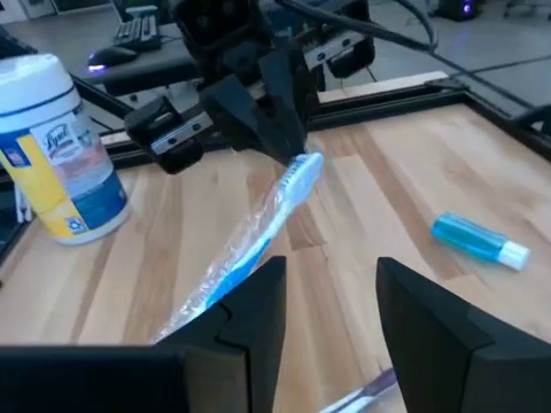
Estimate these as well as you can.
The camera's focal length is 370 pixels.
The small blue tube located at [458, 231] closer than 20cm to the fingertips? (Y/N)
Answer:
N.
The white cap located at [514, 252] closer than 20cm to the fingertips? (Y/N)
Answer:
N.
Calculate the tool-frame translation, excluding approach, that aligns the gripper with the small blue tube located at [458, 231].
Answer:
Right: 15.7cm / down: 10.2cm.
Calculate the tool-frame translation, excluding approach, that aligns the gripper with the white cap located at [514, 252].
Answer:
Right: 19.6cm / down: 10.7cm.
